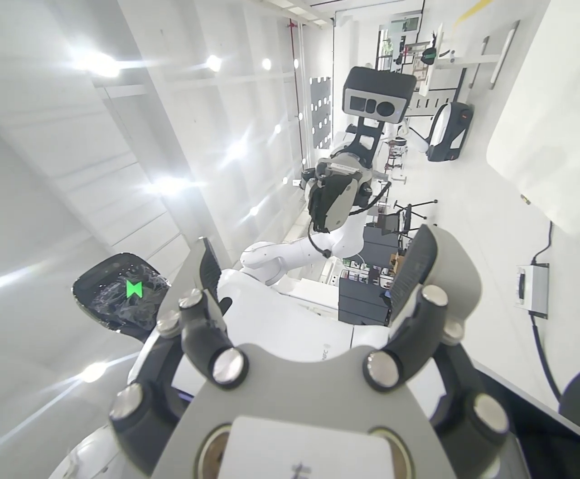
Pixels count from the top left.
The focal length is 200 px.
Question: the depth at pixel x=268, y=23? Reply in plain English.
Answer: 5.05 meters from the camera.

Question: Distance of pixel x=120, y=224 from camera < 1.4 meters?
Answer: No

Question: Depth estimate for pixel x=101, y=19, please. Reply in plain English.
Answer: That's 2.27 meters.

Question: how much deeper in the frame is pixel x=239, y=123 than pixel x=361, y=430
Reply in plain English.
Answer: 4.59 meters behind.

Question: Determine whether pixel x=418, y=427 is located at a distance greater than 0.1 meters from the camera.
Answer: No

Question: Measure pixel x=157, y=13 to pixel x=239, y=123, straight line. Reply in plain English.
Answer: 2.01 meters

